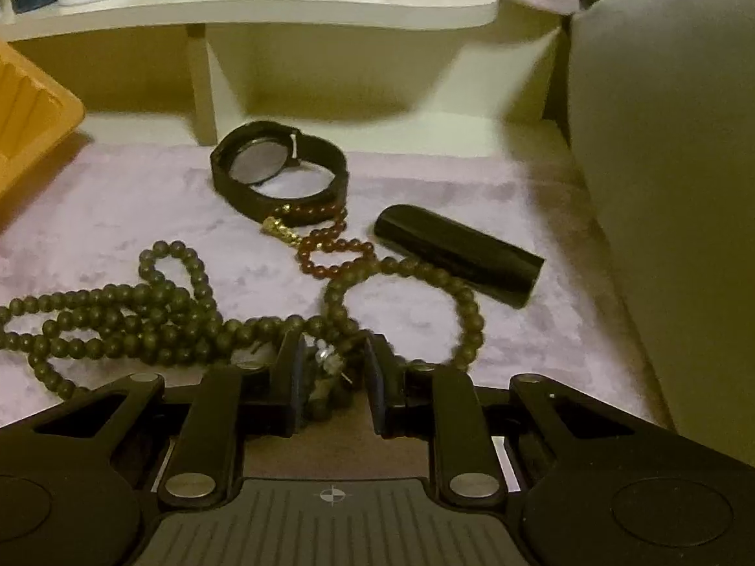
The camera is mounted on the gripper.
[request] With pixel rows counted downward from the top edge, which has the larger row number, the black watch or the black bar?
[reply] The black bar.
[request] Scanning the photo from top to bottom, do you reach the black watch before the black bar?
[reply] Yes.
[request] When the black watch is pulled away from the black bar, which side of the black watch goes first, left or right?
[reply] Left.
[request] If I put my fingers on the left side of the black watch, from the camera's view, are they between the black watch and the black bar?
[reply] No.
